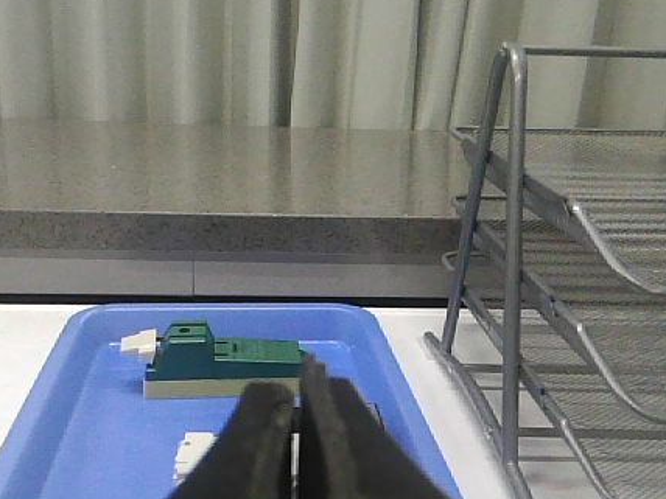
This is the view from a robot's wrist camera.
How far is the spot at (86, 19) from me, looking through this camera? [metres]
1.245 m, roughly.
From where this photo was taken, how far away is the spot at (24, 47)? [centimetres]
Estimated at 128.0 cm.
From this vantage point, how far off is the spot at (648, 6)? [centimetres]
135.4 cm, roughly.
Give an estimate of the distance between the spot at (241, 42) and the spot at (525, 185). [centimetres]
About 91.5 cm apart.
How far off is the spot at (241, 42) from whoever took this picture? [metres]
I'd say 1.295 m.
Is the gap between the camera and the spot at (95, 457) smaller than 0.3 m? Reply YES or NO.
NO
